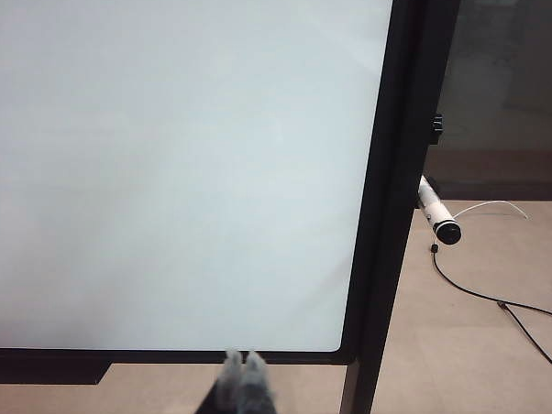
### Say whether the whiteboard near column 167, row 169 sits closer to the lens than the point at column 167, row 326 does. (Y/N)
Y

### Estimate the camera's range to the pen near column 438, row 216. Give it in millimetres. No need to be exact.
The depth is 281mm.

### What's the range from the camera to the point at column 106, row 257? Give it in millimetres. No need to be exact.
About 352mm.

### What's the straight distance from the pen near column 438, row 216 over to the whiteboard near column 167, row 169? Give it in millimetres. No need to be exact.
Close to 197mm.

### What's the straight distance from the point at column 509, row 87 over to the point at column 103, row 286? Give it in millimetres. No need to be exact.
Estimated: 2082mm.

